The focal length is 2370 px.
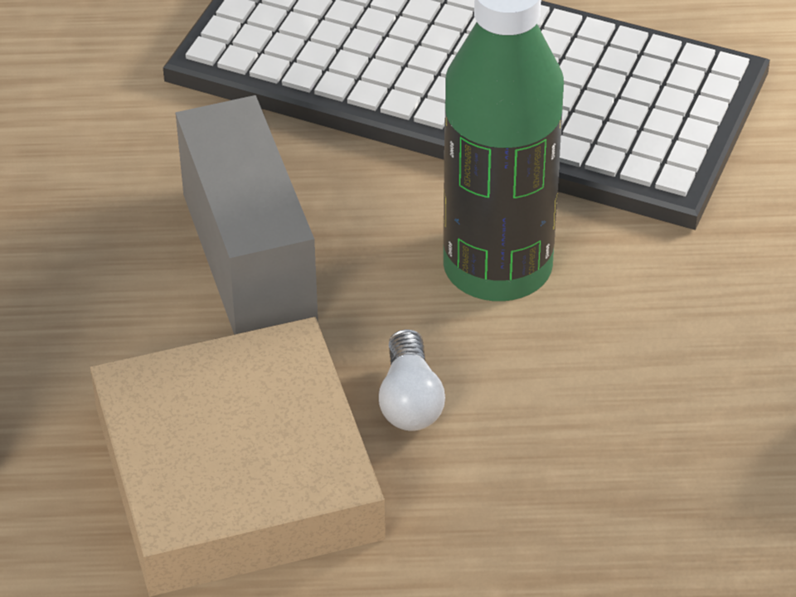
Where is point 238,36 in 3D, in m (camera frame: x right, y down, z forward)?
(-0.087, -0.143, 1.288)

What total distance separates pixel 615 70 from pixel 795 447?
10.18 inches

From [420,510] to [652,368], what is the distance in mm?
142

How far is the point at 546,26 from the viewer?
1.29 meters

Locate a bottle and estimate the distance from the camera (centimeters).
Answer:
[502,154], 110.2 centimeters

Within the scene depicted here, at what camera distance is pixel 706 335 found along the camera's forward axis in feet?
3.80

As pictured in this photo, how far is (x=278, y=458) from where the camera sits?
3.498 feet

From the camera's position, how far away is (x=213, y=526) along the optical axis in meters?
1.04

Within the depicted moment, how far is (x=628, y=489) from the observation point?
3.583ft

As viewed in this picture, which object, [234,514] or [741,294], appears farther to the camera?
[741,294]

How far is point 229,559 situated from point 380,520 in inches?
2.74

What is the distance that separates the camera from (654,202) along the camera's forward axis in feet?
3.95

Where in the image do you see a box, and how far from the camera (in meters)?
(236, 455), 1.068 meters

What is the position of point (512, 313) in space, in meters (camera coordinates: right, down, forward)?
(0.056, 0.007, 1.169)

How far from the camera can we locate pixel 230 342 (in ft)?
3.66

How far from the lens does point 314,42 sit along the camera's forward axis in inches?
50.53

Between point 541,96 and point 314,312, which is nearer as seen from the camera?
point 541,96

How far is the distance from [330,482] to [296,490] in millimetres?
16

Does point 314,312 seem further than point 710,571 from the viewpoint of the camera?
Yes
